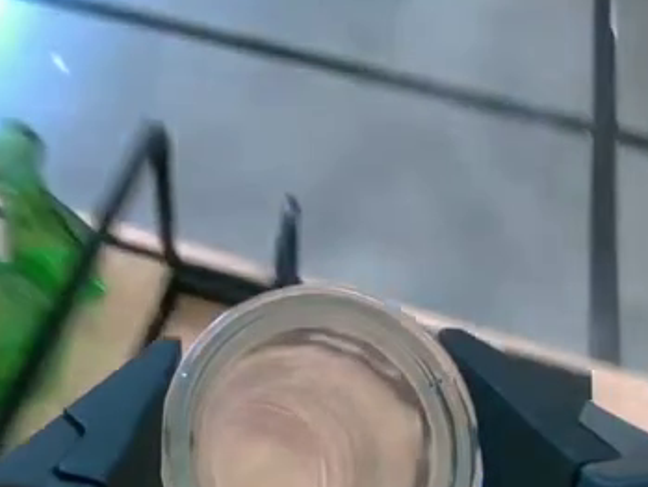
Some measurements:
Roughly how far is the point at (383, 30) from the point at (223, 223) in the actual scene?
0.96 m or so.
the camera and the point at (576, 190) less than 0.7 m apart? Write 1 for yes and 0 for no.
0
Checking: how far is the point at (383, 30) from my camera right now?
Depth: 2.07 m.
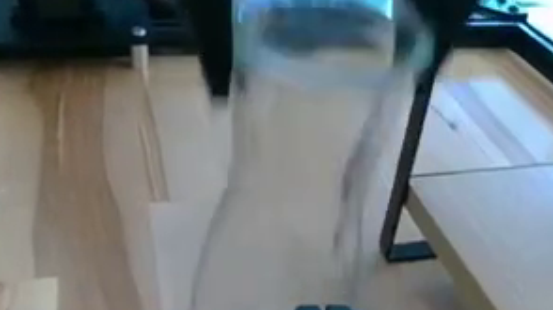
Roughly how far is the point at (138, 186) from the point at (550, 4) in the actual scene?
3.48 m or so.
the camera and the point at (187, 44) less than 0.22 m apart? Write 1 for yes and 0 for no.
0
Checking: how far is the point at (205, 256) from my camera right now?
Depth: 0.29 m.
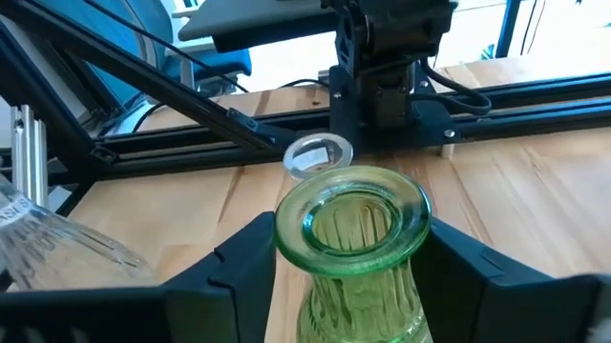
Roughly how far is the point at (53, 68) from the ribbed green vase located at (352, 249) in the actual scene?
3.27 m or so.
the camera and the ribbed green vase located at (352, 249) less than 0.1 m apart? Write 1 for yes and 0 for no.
1
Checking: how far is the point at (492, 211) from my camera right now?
Depth: 0.25 m.
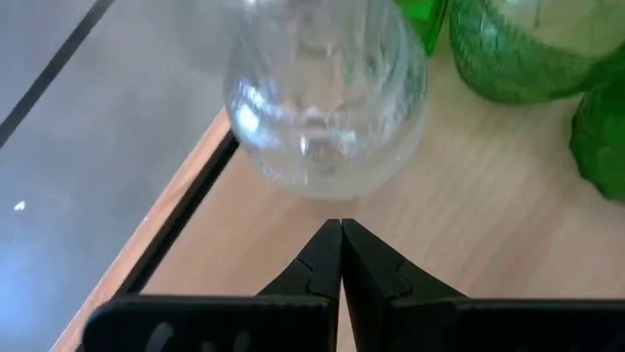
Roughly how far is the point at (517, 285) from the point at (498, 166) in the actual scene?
0.05 m or so.
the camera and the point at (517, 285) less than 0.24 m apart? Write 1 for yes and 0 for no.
1
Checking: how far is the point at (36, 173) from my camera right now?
Depth: 1.24 m.
